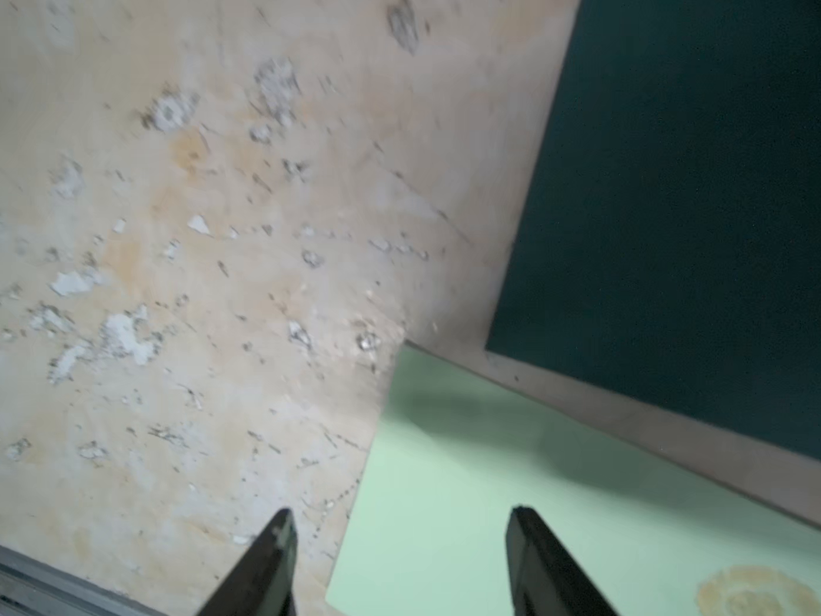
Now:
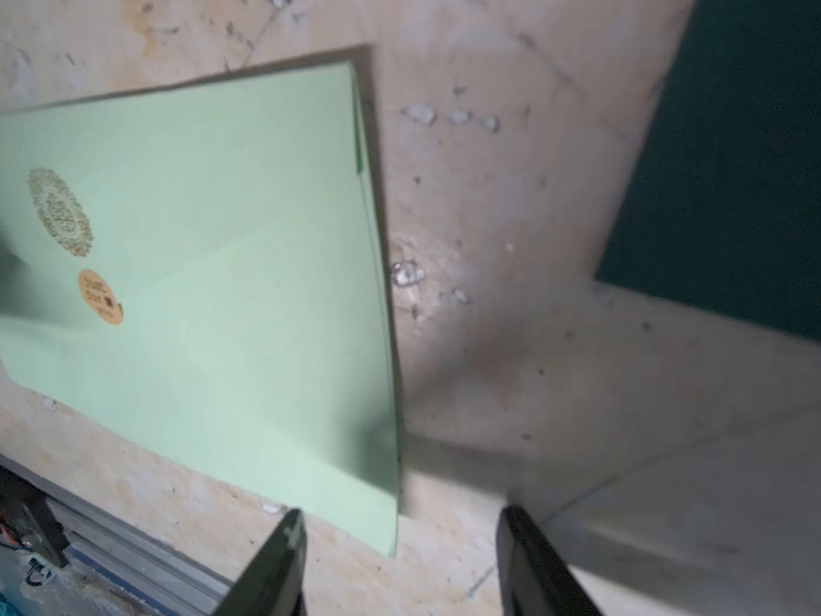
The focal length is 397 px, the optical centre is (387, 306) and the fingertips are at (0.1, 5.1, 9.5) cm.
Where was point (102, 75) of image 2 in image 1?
[146, 190]
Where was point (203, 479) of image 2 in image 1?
[175, 516]
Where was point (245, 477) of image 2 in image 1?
[221, 508]
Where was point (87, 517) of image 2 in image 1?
[28, 576]
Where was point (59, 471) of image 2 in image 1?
[2, 527]
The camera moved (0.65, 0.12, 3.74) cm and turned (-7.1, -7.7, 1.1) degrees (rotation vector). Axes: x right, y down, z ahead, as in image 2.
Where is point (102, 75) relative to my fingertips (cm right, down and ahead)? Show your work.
Match in image 1: (146, 190)
Lens distortion: small
With the camera's turn undone = (146, 190) rotated by (7.1, 7.7, -1.1) degrees = (203, 149)
Parallax in x = 203 - 102 = 101 px
Pixels from centre = 203 - 387 = -184 px
Depth = (focal length · move right - pixels from centre · move ahead) / parallax = (397 · 0.65 - (-184) · 3.74) / 101 = (258.05 - (-688.16)) / 101 = 946.21 / 101 = 9.4 cm
Right of the camera ≈ -6.8 cm
Down from the camera ≈ -5.1 cm
Offset = (right, down, depth) - fingertips = (-6.8, -5.1, 9.4) - (0.1, 5.1, 9.5) = (-6.9, -10.2, -0.1) cm
If I closed now, would that point be between the fingertips? no
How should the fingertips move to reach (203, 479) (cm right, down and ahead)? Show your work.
Match in image 1: (175, 516)
Lens distortion: small
With the camera's turn undone = (175, 516) rotated by (7.1, 7.7, -1.1) degrees = (252, 450)
Parallax in x = 252 - 203 = 49 px
Pixels from centre = 252 - 387 = -135 px
Depth = (focal length · move right - pixels from centre · move ahead) / parallax = (397 · 0.65 - (-135) · 3.74) / 49 = (258.05 - (-504.9)) / 49 = 762.95 / 49 = 15.6 cm
Right of the camera ≈ -7.3 cm
Down from the camera ≈ 6.4 cm
Offset = (right, down, depth) - fingertips = (-7.3, 6.4, 15.6) - (0.1, 5.1, 9.5) = (-7.4, 1.3, 6.1) cm
If I closed now, would that point be between the fingertips? no
